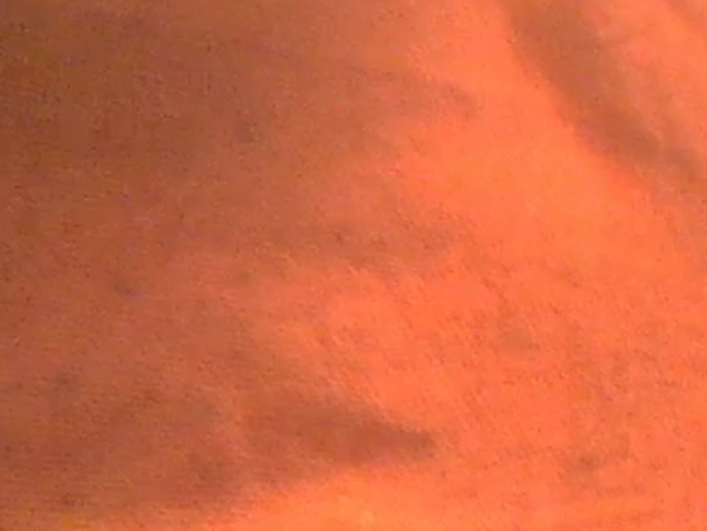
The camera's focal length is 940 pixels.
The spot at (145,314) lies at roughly 144 mm from the camera.
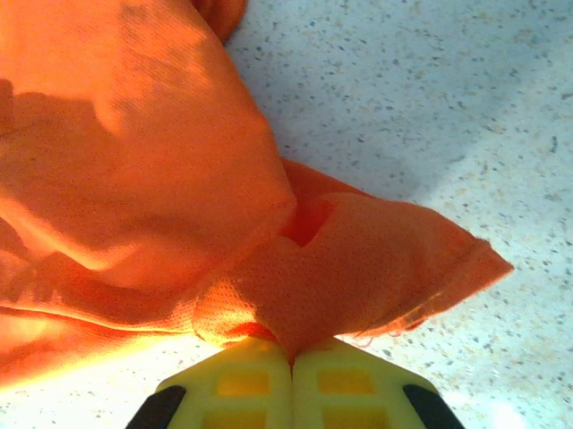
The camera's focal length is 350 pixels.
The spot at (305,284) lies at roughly 91 mm from the camera.
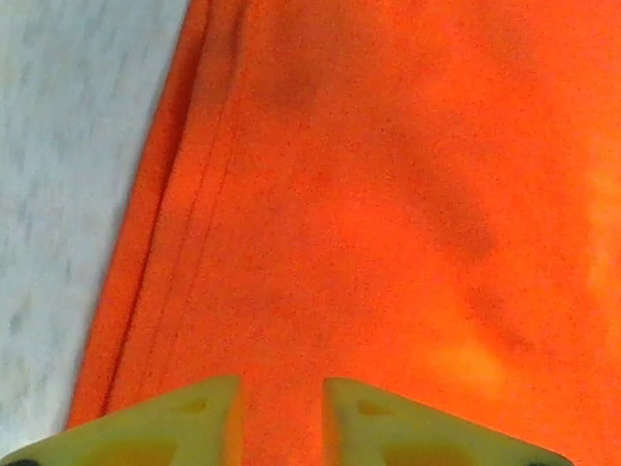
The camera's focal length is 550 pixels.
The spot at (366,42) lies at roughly 174 mm from the camera.
